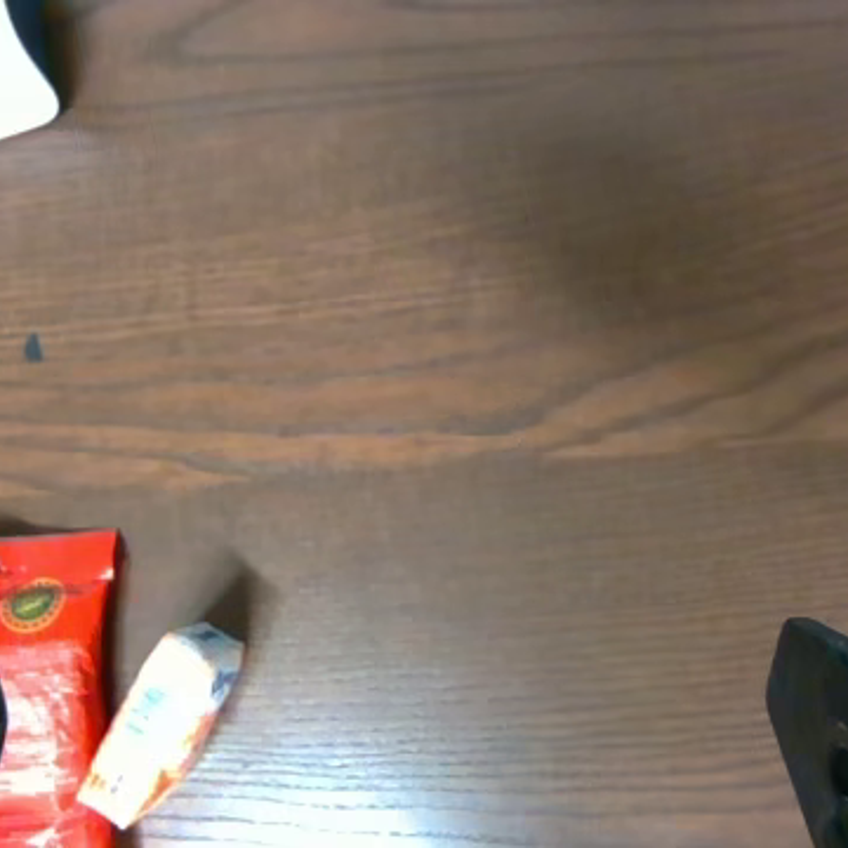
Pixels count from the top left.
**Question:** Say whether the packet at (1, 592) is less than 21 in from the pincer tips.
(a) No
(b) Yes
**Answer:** (b)

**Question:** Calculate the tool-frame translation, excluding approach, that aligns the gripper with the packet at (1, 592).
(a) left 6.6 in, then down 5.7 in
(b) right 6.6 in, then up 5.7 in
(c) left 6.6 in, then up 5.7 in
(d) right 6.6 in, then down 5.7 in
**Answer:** (a)

